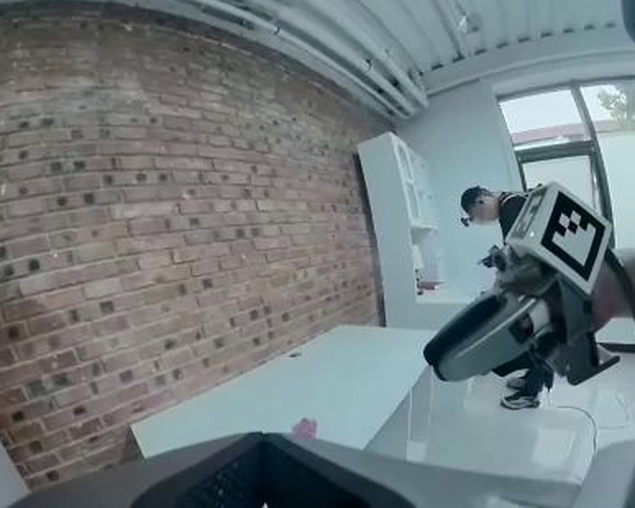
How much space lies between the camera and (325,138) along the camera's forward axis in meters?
1.65

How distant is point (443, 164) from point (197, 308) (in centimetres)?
278.9

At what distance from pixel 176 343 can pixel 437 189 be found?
2813 mm

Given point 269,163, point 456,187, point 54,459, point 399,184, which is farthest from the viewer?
point 456,187

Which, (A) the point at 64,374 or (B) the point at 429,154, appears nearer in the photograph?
(A) the point at 64,374

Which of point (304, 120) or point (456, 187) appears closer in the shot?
point (304, 120)

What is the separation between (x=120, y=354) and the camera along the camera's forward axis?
0.56 metres

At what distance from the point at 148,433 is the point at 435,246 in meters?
2.37

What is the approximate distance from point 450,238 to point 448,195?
437 mm

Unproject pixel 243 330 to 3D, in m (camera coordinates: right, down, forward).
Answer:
(-0.294, 0.306, 0.936)

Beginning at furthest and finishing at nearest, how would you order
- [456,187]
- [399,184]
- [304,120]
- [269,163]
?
1. [456,187]
2. [399,184]
3. [304,120]
4. [269,163]

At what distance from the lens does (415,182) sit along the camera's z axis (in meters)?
1.98

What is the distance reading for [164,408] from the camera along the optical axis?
2.029ft

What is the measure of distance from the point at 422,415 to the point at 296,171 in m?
1.44

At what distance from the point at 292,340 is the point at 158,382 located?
0.66m

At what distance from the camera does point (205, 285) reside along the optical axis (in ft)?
2.75

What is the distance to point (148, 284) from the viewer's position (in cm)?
67.6

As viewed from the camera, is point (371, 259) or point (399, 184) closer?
point (399, 184)

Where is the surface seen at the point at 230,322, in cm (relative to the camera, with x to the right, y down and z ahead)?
(-33.4, 26.0, 89.3)

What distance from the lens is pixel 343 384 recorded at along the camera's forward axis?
770 mm

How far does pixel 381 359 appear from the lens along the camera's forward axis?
933 millimetres

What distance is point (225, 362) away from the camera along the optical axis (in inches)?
33.11

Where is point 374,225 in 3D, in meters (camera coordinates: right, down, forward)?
(0.405, -0.206, 1.819)
